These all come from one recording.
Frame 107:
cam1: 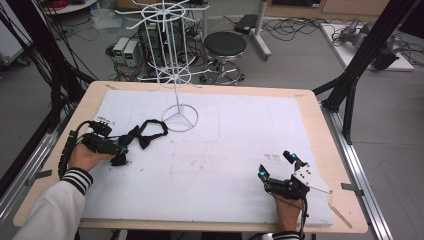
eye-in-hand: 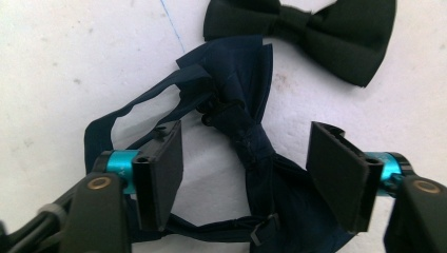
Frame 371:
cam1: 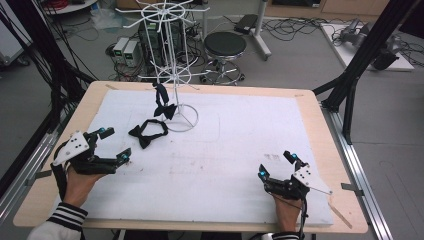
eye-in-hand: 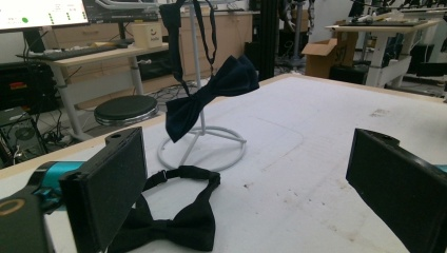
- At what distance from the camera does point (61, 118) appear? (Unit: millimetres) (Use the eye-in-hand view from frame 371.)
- The camera's distance to point (61, 118) comes out to 1895 mm.
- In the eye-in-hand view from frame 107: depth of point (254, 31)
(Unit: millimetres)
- Point (254, 31) lies at roughly 127 mm from the camera.
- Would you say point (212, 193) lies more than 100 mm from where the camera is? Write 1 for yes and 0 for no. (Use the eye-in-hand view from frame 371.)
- 1
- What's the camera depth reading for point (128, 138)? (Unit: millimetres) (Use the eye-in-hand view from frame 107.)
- The camera's distance to point (128, 138) comes out to 121 mm.
